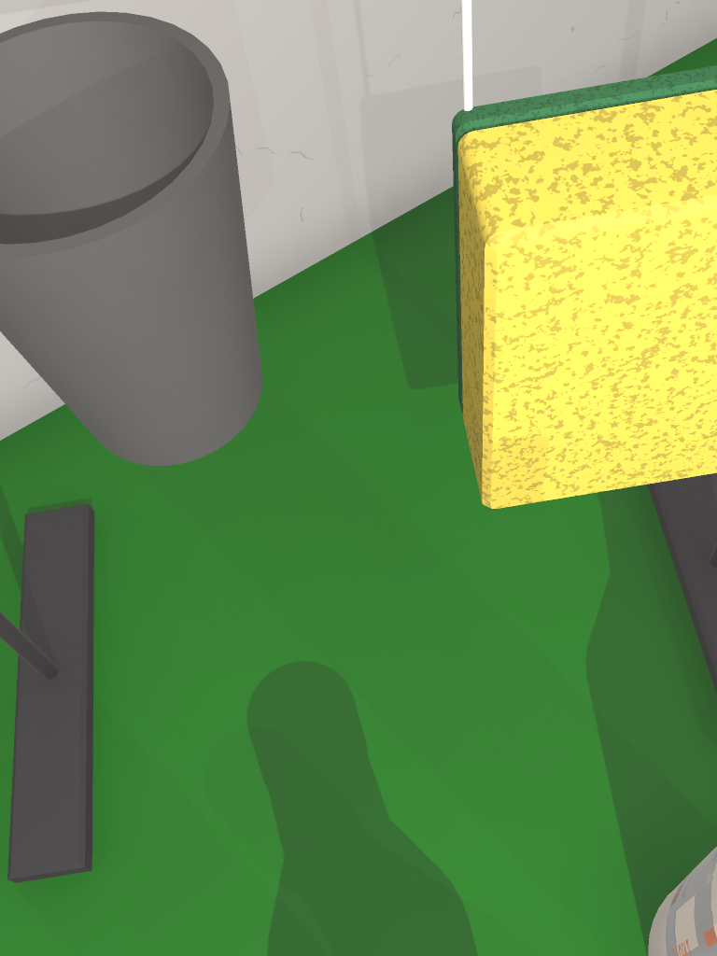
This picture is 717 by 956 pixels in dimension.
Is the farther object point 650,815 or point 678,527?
point 678,527

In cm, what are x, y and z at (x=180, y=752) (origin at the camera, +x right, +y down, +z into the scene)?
(-7.2, 11.2, 40.9)

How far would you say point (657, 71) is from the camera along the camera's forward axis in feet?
1.921

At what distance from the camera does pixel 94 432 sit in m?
0.238

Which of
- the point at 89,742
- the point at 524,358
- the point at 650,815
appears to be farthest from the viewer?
the point at 89,742

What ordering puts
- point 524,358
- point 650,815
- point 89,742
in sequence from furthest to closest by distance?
point 89,742 → point 650,815 → point 524,358

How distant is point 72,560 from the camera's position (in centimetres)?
44.6

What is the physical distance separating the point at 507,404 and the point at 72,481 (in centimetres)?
30.5

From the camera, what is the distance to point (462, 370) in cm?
26.7

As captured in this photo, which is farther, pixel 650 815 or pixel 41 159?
pixel 650 815

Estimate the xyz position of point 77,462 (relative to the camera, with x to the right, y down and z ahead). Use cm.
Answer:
(-13.6, -0.7, 48.8)

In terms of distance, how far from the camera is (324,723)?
40.9 cm

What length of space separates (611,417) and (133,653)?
26.4 cm

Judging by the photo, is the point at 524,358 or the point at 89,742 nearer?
the point at 524,358

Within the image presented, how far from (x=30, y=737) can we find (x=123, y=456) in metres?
0.209

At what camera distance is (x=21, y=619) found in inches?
17.15

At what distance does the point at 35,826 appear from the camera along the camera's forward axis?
1.273ft

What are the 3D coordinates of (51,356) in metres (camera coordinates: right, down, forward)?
(-0.061, -0.024, 0.200)

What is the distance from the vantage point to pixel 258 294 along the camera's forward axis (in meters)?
0.530

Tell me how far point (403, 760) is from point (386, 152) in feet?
0.975

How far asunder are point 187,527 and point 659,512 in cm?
21.1

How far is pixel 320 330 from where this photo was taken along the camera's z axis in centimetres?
51.4

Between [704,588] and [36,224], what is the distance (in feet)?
0.977
